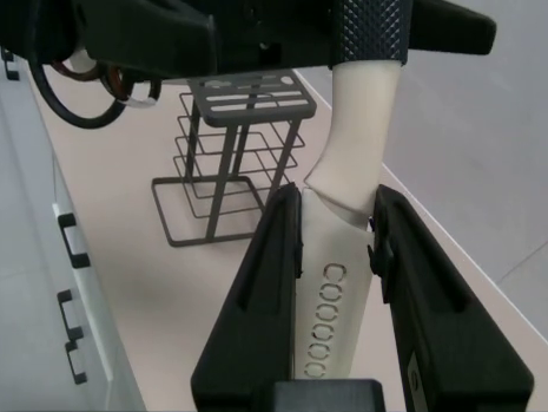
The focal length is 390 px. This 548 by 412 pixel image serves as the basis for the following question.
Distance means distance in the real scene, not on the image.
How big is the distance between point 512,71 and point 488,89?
0.146ft

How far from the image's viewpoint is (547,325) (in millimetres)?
598

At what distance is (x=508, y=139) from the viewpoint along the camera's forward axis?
0.602 m

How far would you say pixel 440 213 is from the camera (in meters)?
0.727

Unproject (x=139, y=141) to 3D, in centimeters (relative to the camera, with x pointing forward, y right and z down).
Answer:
(55.7, -18.5, -9.0)

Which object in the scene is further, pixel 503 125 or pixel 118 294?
pixel 503 125

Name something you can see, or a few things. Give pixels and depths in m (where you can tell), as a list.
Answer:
- dark wire utensil rack (231, 149)
- slotted blade (335, 305): 0.118 m

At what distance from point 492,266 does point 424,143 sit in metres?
0.263

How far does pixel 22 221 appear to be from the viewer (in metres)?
1.232

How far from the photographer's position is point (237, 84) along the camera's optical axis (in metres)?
0.380

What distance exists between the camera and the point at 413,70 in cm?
72.2

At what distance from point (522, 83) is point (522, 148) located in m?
0.102

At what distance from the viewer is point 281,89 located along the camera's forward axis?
0.376 m

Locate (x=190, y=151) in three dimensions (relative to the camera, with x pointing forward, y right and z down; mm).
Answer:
(520, -108, -71)

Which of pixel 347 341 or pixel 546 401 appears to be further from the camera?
pixel 546 401

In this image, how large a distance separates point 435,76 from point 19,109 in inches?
58.46

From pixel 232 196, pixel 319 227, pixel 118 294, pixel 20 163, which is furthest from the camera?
pixel 20 163

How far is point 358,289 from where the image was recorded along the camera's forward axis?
11.7 cm
